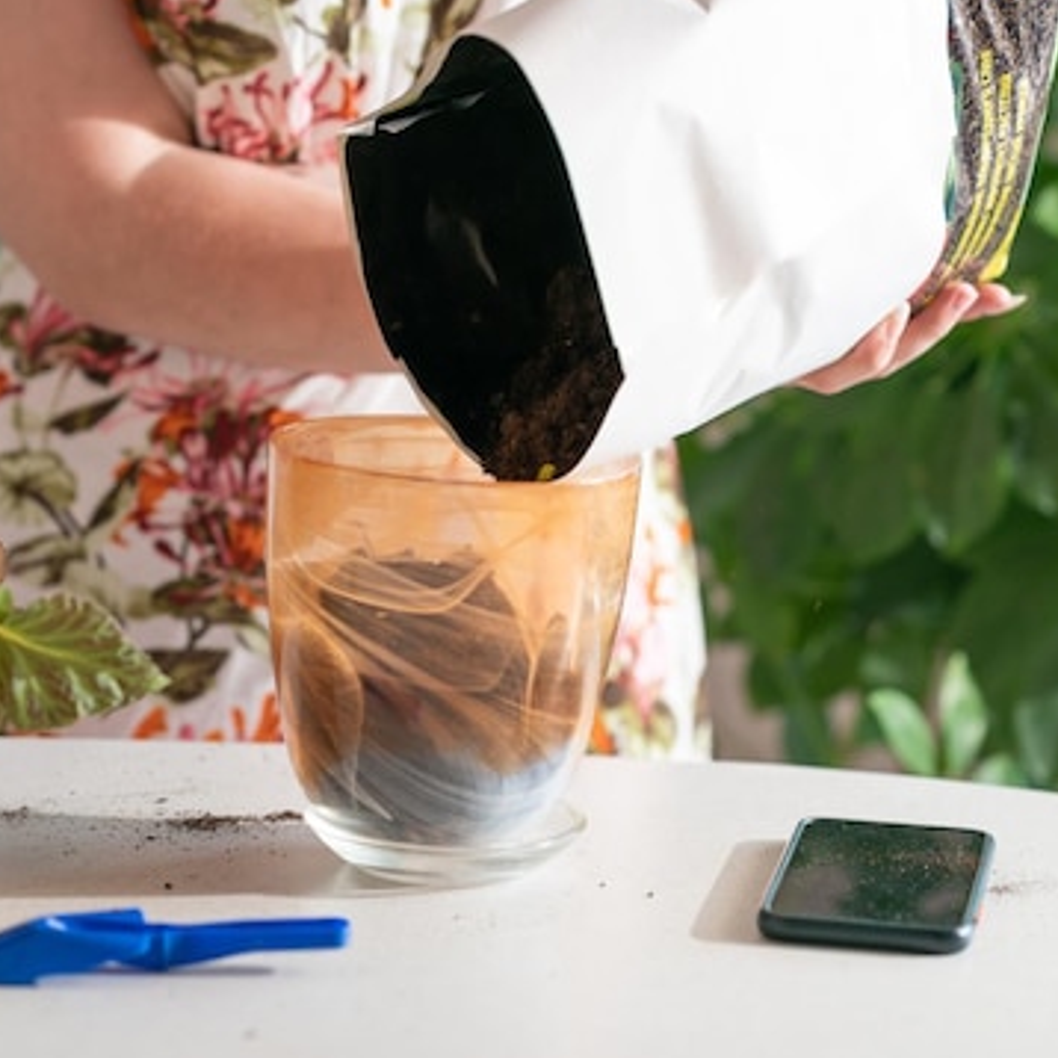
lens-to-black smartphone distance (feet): 4.7
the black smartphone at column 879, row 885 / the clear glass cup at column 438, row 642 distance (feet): 0.6
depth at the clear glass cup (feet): 4.7
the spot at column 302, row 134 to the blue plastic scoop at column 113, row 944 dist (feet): 1.8
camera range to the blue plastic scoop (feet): 4.4
